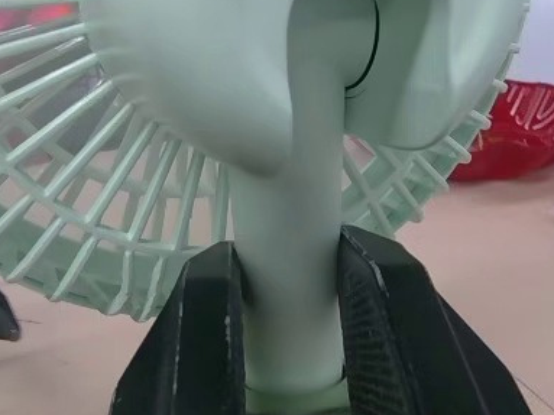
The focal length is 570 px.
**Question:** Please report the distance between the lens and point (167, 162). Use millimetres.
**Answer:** 98 mm

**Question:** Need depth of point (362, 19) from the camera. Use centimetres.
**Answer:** 7.2 cm

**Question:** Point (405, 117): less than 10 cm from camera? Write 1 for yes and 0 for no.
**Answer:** 1

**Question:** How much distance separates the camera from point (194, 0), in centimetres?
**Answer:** 5.6 cm

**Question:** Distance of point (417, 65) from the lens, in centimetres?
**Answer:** 7.1 cm

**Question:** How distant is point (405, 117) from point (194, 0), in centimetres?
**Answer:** 3.3 cm

